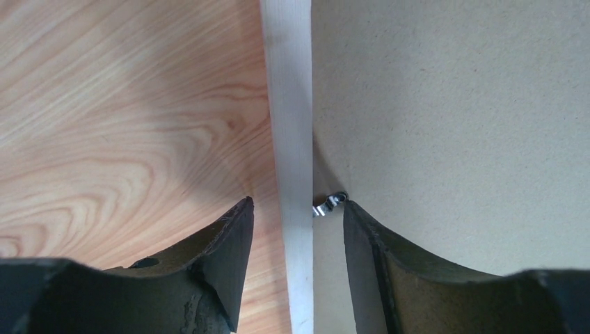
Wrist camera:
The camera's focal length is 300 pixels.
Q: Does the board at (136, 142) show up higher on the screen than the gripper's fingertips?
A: yes
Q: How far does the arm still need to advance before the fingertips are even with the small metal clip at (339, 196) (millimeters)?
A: 7
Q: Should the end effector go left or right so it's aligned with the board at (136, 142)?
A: left
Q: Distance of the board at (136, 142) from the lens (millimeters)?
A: 127
